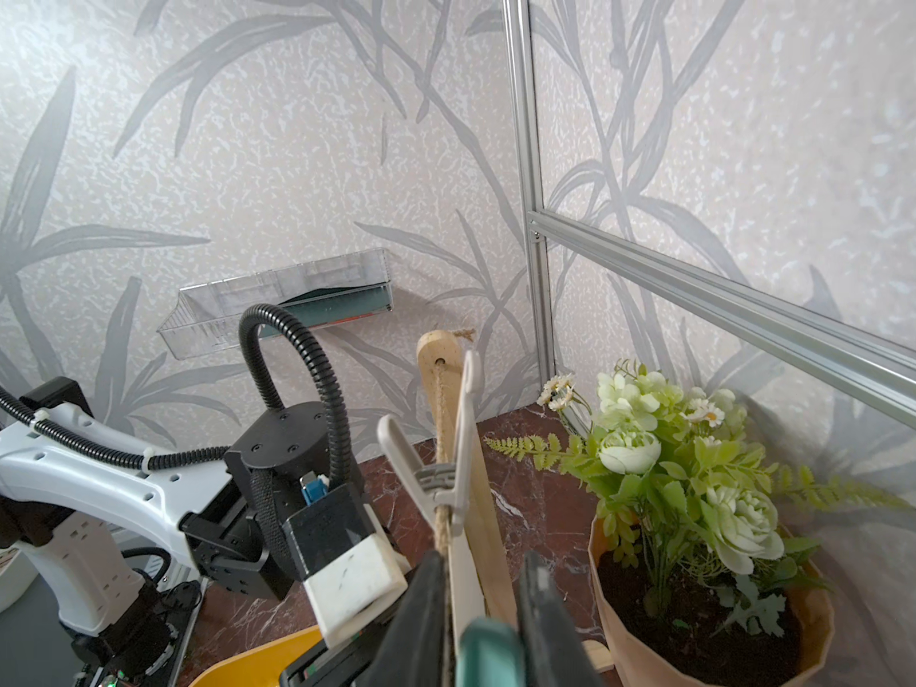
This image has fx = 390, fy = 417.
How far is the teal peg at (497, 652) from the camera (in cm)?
7.0
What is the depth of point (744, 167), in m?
0.346
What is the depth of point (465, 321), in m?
0.840
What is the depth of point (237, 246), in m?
0.661
